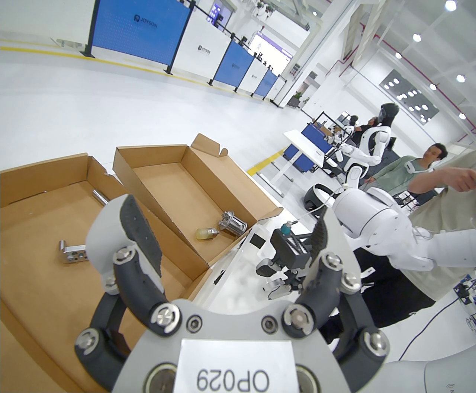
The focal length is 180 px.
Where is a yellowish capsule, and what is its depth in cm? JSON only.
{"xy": [206, 234], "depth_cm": 40.9}
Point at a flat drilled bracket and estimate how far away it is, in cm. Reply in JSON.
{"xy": [71, 253], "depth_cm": 24.7}
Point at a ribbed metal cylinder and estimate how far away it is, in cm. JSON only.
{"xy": [232, 223], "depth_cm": 45.2}
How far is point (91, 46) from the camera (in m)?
2.05
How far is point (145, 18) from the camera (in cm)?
227.9
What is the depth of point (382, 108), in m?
1.89
